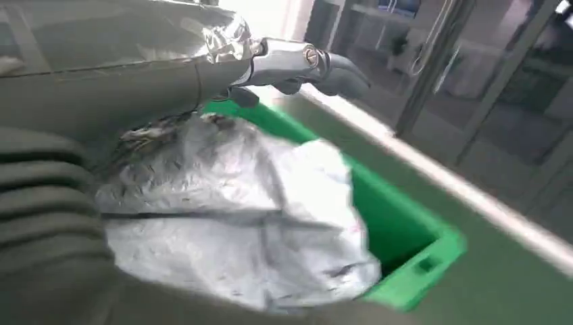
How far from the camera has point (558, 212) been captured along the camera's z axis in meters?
2.046

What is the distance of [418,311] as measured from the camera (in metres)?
0.284

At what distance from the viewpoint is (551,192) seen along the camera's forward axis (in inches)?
81.65

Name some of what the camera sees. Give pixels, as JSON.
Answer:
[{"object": "crumpled grey bag", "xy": [237, 217]}]

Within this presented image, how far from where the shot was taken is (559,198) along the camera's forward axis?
2040 millimetres

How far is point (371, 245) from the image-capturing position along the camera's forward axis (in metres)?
0.264
